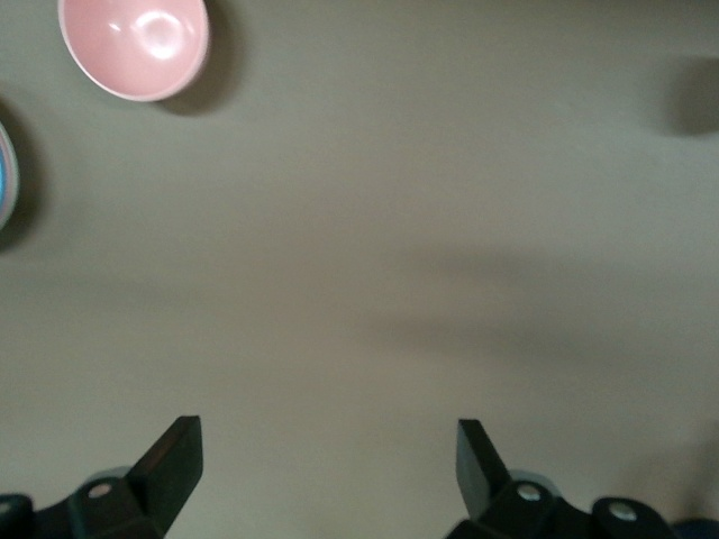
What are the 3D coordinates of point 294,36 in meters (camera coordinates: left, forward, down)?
(0.070, 0.445, -0.242)

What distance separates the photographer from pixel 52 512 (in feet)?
0.34

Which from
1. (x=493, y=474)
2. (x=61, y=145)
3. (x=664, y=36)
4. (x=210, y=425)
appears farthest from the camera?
(x=210, y=425)

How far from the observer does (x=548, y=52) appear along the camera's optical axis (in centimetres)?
44.7

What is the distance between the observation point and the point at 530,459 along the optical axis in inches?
22.33

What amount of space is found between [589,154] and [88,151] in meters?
0.55

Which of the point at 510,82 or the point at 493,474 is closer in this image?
the point at 493,474

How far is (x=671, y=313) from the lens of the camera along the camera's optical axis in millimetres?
514

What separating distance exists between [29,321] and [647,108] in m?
0.76

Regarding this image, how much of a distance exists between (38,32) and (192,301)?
324mm

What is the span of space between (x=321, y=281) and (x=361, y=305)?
0.181 ft

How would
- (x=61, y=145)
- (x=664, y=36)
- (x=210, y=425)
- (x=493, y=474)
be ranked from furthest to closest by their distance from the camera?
1. (x=210, y=425)
2. (x=61, y=145)
3. (x=664, y=36)
4. (x=493, y=474)

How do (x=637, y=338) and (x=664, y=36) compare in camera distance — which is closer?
(x=664, y=36)

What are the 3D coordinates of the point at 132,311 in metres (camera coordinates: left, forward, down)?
(0.280, 0.525, 0.049)

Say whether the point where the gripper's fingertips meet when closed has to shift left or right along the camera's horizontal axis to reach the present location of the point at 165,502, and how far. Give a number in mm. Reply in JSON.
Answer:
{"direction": "left", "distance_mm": 45}

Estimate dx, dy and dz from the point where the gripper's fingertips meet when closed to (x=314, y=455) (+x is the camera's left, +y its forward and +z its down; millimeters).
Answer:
(53, 407, 183)

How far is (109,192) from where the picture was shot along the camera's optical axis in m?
0.49

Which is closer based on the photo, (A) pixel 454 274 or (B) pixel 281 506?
(A) pixel 454 274

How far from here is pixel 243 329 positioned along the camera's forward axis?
0.53 metres

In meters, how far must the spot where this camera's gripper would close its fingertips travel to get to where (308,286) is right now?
0.35

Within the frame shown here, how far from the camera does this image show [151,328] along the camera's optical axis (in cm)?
53.0

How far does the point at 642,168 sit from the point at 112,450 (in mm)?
738

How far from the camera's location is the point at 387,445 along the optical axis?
1.853 ft

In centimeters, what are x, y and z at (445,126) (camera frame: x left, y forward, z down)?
(-8.9, 46.4, -15.5)

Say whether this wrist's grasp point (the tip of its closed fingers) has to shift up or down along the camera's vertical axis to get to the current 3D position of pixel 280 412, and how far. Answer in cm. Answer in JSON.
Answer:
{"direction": "down", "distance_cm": 12.1}

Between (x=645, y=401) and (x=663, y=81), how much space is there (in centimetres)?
37.7

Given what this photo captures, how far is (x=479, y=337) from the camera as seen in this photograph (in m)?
0.53
